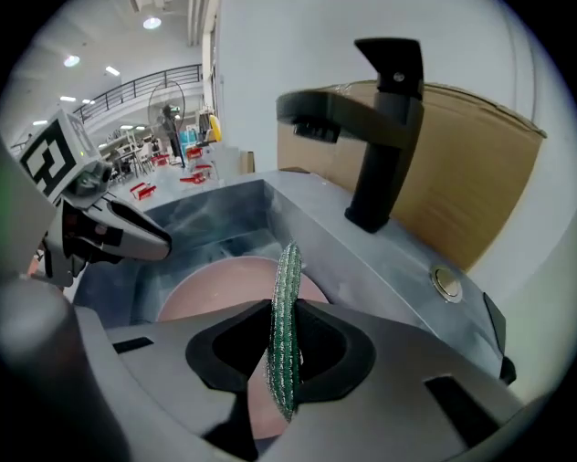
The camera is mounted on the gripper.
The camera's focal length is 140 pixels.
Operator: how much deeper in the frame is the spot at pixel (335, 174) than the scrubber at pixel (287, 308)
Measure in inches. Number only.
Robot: 8.2
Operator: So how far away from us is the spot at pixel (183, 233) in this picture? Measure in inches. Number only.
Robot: 9.7
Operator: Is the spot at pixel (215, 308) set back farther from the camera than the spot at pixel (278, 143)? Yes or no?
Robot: No.
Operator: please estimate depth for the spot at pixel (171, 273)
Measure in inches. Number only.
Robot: 8.8
